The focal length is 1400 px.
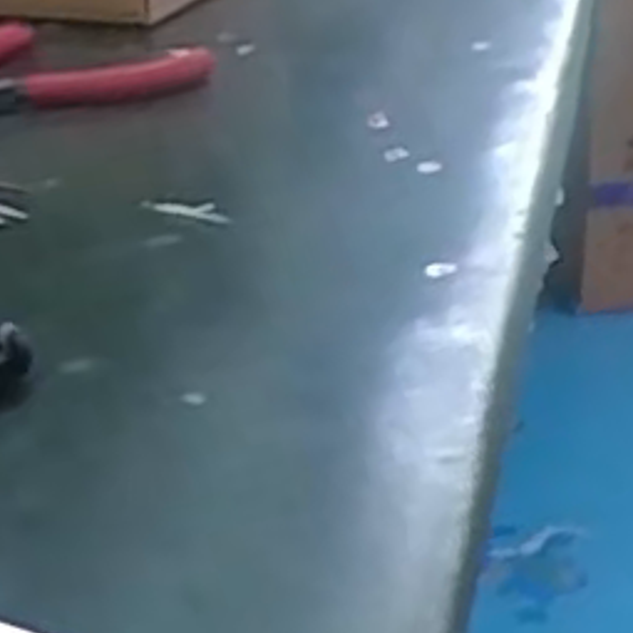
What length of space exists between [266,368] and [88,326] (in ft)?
0.144

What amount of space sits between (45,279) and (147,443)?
3.39 inches

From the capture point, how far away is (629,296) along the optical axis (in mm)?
1955

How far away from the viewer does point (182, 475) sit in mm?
251

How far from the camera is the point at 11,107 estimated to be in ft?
1.510

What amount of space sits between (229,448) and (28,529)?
44 millimetres

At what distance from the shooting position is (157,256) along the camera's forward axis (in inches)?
13.61

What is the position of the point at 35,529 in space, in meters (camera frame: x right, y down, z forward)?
(-0.046, 0.035, 0.231)

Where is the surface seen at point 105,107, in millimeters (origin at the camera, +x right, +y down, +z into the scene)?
(-70, -69, 466)

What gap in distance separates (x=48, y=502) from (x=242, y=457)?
38 mm

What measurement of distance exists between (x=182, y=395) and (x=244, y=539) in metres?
0.048

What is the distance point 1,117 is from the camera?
1.499 ft

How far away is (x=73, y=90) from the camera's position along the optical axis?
0.468 meters

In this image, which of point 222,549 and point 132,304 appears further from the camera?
point 132,304

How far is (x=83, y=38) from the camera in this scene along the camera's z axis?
21.82 inches

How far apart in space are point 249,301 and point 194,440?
6.7cm

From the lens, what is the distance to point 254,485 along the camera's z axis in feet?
0.818

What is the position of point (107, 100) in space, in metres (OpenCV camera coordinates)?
(-0.070, -0.072, 0.467)

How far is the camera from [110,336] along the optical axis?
0.300 m
